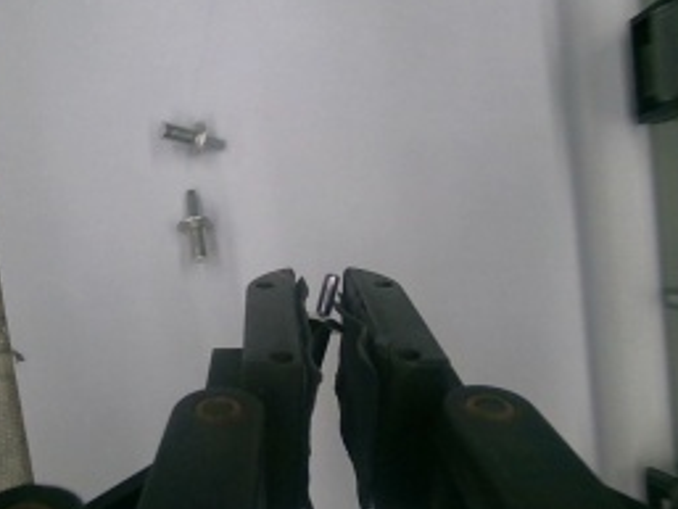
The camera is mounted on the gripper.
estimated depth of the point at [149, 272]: 0.147m
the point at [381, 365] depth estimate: 0.080m
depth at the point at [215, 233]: 0.149m
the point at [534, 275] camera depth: 0.163m
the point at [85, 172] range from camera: 0.144m
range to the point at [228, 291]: 0.150m
